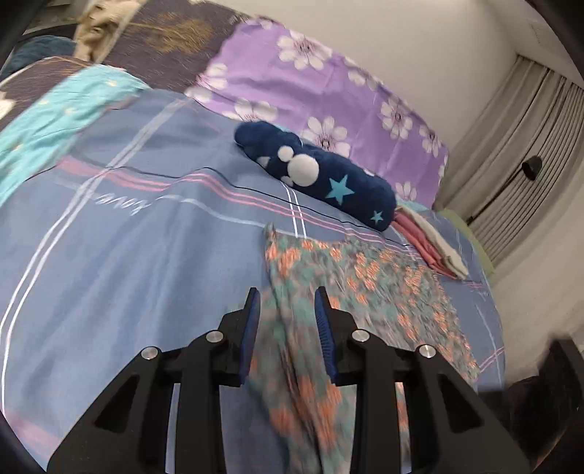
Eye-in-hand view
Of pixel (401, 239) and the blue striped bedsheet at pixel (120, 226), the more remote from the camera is pixel (401, 239).
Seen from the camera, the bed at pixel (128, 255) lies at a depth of 16.9 cm.
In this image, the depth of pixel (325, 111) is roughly 85.9 cm.
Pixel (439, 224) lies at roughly 86.0 cm from the camera.
